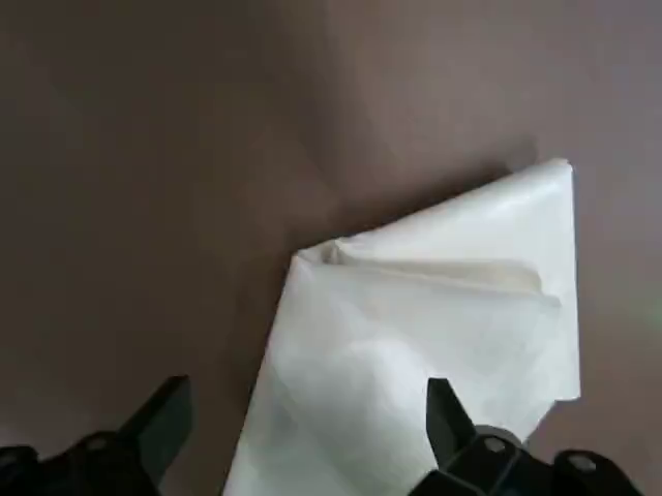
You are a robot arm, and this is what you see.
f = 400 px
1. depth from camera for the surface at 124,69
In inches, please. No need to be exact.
around 7 inches
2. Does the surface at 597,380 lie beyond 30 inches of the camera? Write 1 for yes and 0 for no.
0
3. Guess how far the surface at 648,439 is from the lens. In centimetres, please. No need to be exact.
around 51 centimetres
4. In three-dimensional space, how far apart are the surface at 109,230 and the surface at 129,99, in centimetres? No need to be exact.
around 6 centimetres
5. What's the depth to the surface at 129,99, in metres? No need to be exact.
around 0.18 metres
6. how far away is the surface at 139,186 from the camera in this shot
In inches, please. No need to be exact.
around 7 inches
